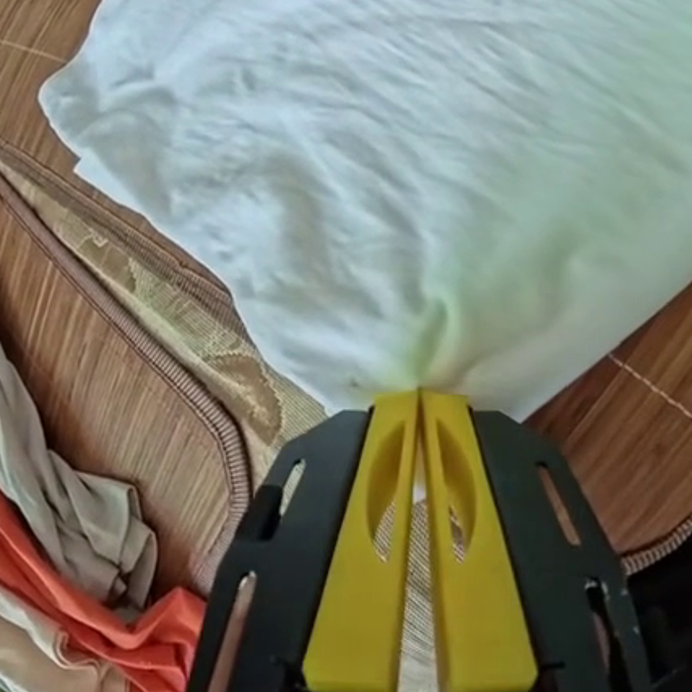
Query: What's the distance from my viewpoint to point x=397, y=293? (in inches) Number only.
Result: 6.8
Query: Please tell me whether point x=70, y=635 or point x=247, y=226 is farther from the camera.
Result: point x=70, y=635
Query: Need to know the nearer one: point x=580, y=88 or point x=371, y=169.
Result: point x=580, y=88
